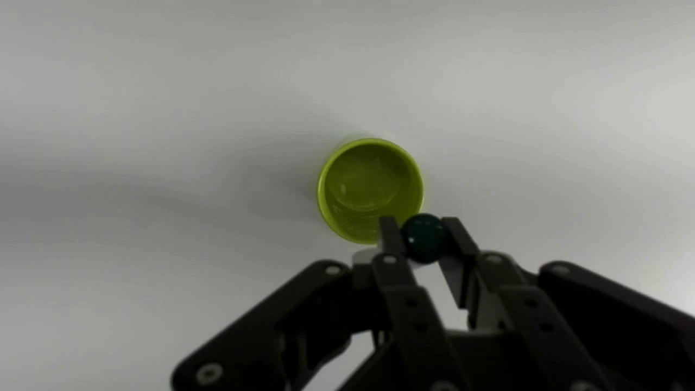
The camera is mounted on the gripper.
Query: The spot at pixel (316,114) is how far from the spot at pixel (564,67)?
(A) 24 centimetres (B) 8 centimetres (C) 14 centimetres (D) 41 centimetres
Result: (A) 24 centimetres
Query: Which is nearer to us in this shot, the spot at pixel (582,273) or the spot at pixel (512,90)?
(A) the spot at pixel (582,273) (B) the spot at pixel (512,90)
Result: (A) the spot at pixel (582,273)
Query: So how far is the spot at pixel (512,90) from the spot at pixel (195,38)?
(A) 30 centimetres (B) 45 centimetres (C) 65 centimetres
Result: (A) 30 centimetres
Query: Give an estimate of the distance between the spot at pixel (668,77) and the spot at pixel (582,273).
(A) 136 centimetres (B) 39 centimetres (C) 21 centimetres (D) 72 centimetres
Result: (B) 39 centimetres
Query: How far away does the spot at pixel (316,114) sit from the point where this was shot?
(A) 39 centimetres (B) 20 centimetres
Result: (A) 39 centimetres
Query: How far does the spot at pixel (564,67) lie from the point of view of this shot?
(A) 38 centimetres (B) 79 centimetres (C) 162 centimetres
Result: (A) 38 centimetres
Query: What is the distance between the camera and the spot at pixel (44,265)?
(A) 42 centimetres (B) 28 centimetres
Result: (A) 42 centimetres
